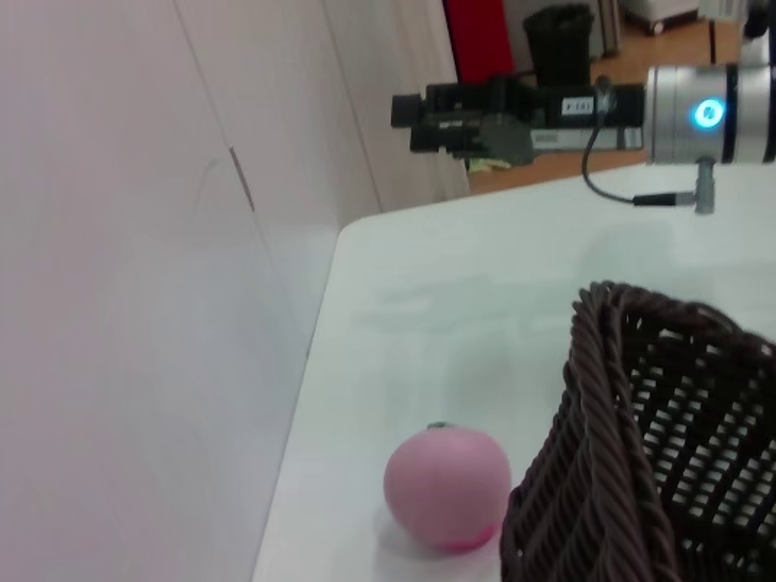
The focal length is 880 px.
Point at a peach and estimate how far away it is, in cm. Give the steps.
Pixel: (446, 491)
Endpoints: (432, 550), (459, 426)
Size in pixels = sqrt((459 - 432)^2 + (550 - 426)^2) = 127 px
Actual size: about 6.5 cm
Distance from the camera = focal length * actual size / size in pixels = 880 * 6.5 / 127 = 45.0 cm
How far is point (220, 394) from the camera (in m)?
0.459
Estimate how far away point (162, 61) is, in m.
0.461
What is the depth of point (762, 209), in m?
0.662
